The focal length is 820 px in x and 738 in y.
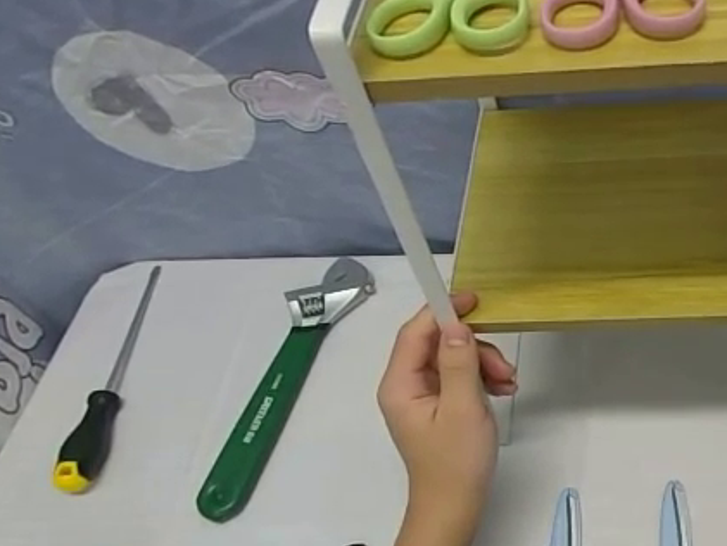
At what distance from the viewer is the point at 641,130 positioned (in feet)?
1.64

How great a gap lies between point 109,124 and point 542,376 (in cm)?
37.0

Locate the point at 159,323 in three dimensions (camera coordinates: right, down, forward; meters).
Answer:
(-0.161, 0.049, 0.758)

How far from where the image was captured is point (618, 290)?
42.9cm

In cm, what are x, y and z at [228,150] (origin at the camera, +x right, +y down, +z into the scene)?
(-9.4, -9.9, 68.1)

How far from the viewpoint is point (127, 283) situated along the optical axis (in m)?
0.81

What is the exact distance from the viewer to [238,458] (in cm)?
62.4

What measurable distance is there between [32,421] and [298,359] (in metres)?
0.20

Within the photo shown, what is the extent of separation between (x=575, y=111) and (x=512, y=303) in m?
0.18

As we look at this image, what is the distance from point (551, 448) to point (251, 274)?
32.7 centimetres

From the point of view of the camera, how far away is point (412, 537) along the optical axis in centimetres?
44.2

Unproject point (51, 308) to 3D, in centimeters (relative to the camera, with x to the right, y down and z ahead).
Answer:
(-25.4, 3.8, 81.1)

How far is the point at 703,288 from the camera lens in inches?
16.22

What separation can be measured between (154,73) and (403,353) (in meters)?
0.31

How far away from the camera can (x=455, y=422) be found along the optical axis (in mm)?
438

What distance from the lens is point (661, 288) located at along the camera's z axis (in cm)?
42.1

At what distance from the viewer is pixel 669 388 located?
1.811 feet
